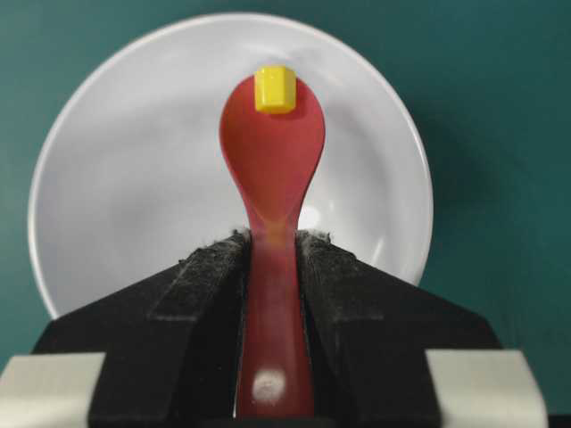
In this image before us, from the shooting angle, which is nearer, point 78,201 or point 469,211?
point 78,201

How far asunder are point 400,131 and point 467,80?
0.090 metres

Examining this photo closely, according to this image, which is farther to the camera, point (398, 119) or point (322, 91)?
point (322, 91)

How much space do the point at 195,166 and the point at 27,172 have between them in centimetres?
9.7

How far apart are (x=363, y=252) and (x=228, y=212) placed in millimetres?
69

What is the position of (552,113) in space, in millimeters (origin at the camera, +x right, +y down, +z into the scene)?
(131, -53, 281)

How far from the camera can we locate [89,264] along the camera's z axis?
23.9 centimetres

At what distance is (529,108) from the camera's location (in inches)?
11.14

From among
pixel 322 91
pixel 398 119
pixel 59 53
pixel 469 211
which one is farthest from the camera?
pixel 59 53

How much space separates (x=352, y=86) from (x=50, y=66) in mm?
178

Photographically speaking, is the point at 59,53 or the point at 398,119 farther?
the point at 59,53

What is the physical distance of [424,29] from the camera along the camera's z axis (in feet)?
0.974

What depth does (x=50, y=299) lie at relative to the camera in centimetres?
21.6

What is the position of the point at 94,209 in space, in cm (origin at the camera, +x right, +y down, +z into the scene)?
(-8.1, -0.5, 24.9)

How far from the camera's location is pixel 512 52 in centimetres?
28.9

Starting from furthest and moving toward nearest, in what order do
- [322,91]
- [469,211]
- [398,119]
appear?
1. [469,211]
2. [322,91]
3. [398,119]

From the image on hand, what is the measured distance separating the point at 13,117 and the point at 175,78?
0.111 meters

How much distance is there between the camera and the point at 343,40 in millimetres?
301

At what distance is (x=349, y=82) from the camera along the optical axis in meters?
0.234

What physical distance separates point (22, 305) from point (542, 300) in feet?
0.822

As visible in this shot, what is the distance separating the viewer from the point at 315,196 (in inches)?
10.62

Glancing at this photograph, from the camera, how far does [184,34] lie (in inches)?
9.40

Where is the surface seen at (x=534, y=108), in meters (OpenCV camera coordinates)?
(0.123, -0.056, 0.283)
